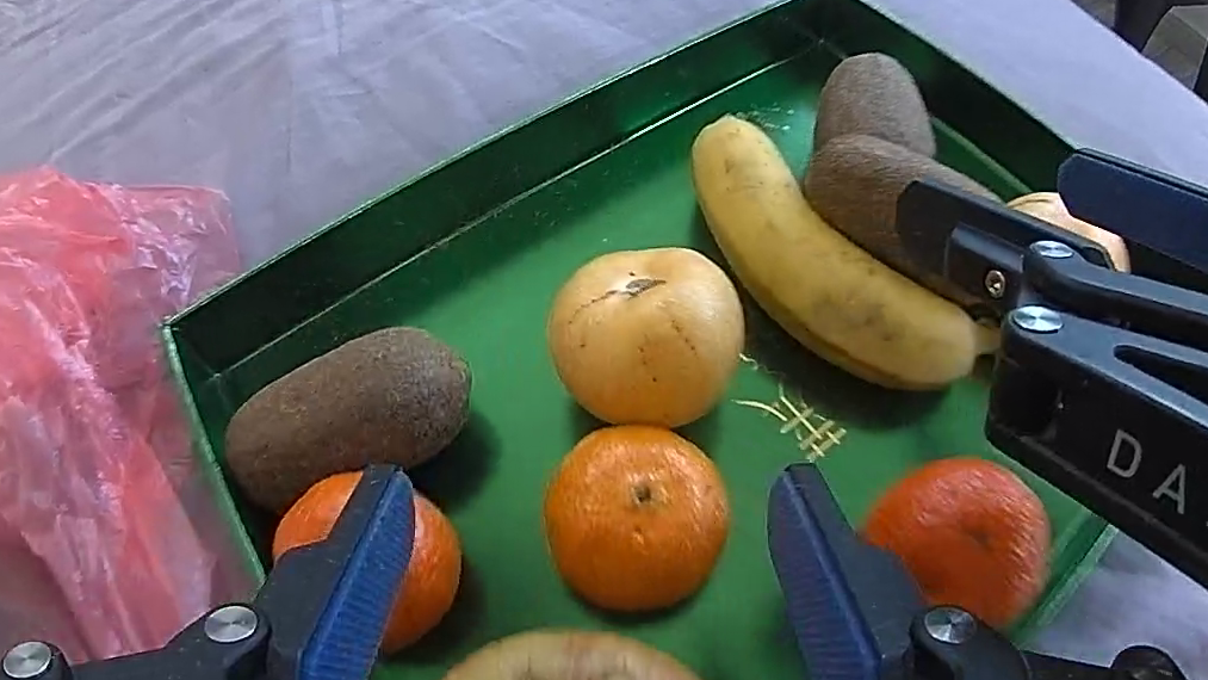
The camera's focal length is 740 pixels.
**From the camera's view, which side of the banana at <835, 301> should you push, right or left, to slide it away from the small orange fruit at <637, 506>?**
Left.

**In a mirror-image copy of this picture, where would the banana at <835, 301> be relative to the small orange fruit at <637, 506>: left or right?**
Left.

